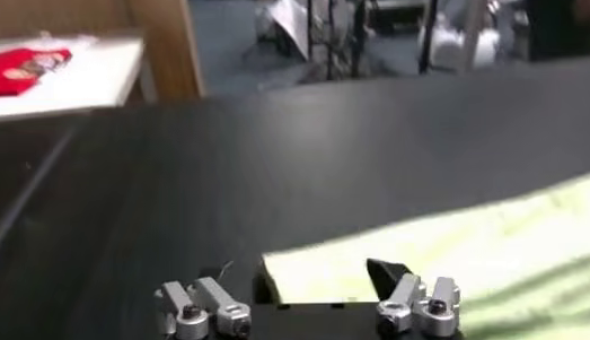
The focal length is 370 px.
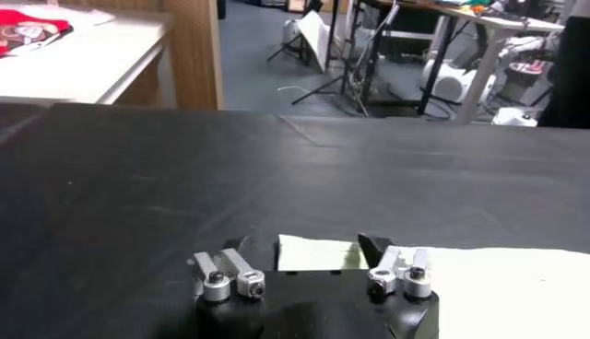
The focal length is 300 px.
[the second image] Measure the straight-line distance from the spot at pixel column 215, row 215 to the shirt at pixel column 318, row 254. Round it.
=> About 0.1 m.
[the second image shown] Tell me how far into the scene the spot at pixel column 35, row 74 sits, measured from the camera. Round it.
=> 0.4 m or so.
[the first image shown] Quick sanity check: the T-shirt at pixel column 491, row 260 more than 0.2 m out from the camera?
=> yes
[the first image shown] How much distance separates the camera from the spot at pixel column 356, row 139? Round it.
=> I'd estimate 0.5 m.
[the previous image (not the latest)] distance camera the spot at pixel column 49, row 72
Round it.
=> Roughly 0.7 m.
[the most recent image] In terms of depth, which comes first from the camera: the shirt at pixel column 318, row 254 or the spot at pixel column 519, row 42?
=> The shirt at pixel column 318, row 254 sits closer.
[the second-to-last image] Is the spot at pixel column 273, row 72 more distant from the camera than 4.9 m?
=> no
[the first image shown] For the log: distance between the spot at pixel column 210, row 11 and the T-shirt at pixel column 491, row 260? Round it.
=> About 5.3 m apart.
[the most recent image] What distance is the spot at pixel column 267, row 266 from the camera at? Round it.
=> 0.2 m or so.
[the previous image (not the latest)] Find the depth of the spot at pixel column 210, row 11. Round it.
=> Roughly 5.0 m.
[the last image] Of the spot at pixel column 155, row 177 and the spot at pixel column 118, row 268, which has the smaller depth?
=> The spot at pixel column 118, row 268 is in front.
